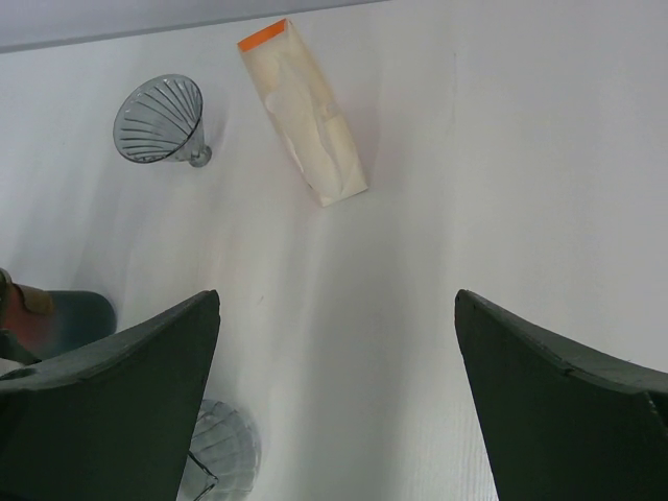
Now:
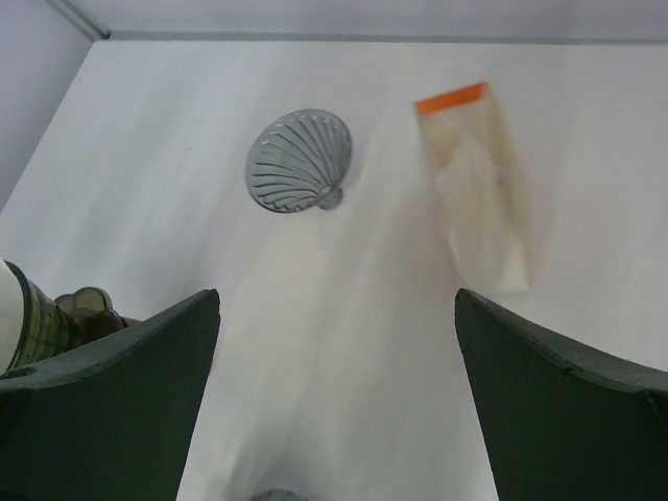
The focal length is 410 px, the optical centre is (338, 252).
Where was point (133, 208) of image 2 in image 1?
[11, 208]
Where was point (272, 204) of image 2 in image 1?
[142, 158]
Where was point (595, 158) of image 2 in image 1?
[401, 82]
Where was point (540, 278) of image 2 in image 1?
[375, 178]
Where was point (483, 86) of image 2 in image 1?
[285, 20]
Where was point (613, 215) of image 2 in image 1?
[419, 120]
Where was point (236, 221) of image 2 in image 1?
[118, 195]
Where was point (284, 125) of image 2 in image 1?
[143, 93]
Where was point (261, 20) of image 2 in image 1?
[112, 18]
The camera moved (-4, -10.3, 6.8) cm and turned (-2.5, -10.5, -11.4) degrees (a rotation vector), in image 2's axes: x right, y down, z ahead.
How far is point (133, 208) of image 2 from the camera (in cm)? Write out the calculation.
In image 1: (11, 208)
Lens distortion: small
With the camera's turn undone = (11, 208) rotated by (2.5, 10.5, 11.4) degrees = (131, 146)
Parallax in y = 146 − 208 = -62 px
Pixels from centre = 146 − 252 = -106 px
Depth = (focal length × move down − pixels from centre × move ahead) / parallax = (410 × (-10.3) − (-106) × 6.8) / (-62) = (-4223 − (-720.8)) / (-62) = -3502.2 / (-62) = 56.5 cm
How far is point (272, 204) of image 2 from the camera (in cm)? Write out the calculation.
In image 1: (142, 158)
Lens distortion: small
With the camera's turn undone = (142, 158) rotated by (2.5, 10.5, 11.4) degrees = (248, 118)
Parallax in y = 118 − 204 = -86 px
Pixels from centre = 118 − 252 = -134 px
Depth = (focal length × move down − pixels from centre × move ahead) / parallax = (410 × (-10.3) − (-134) × 6.8) / (-86) = (-4223 − (-911.2)) / (-86) = -3311.8 / (-86) = 38.5 cm
